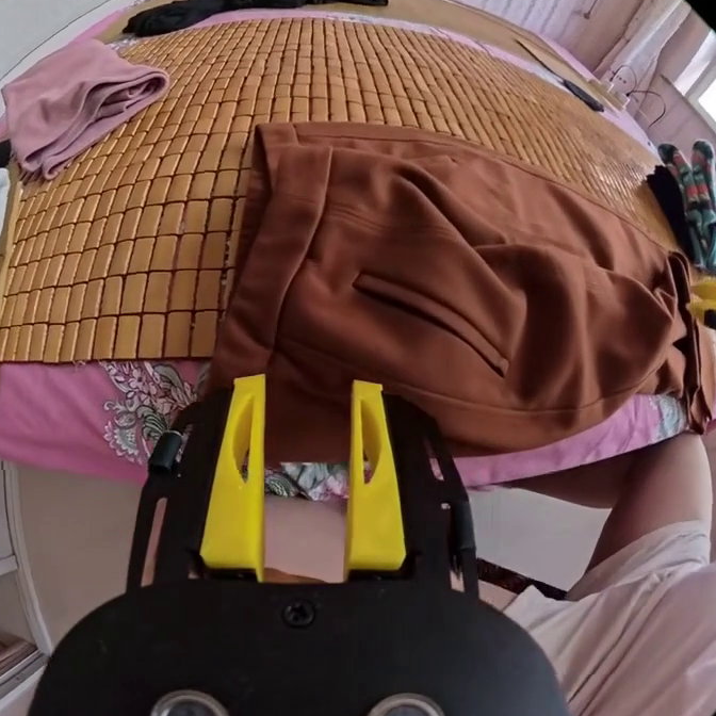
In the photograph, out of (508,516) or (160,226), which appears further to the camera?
(508,516)

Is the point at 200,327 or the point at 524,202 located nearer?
the point at 200,327

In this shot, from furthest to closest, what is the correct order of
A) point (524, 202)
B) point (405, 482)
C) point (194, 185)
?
point (524, 202), point (194, 185), point (405, 482)

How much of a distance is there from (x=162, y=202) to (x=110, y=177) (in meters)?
0.093

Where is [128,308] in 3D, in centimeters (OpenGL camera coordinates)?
(-16.4, 3.9, -17.4)

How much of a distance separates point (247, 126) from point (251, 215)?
14.9 centimetres

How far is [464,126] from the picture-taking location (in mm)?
305

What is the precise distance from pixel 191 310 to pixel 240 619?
7.65 inches

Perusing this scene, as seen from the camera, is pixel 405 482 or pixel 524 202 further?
pixel 524 202

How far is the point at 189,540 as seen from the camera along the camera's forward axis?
54 millimetres

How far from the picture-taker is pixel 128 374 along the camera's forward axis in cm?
17.0

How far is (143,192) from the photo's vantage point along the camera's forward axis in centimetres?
19.8

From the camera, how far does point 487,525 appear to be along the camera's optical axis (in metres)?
0.634

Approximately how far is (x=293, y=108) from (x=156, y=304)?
0.848ft

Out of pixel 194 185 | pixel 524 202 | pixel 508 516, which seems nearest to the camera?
pixel 194 185

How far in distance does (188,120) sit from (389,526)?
39.4 cm

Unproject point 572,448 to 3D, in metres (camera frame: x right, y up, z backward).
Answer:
(0.204, -0.079, -0.237)

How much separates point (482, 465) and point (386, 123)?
349mm

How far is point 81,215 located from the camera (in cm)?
18.6

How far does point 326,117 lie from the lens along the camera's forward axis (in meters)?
0.259

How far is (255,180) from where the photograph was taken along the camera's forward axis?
0.200 metres

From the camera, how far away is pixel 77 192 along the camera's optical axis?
19.1 cm

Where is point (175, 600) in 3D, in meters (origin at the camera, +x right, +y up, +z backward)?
(-0.033, -0.046, -0.038)
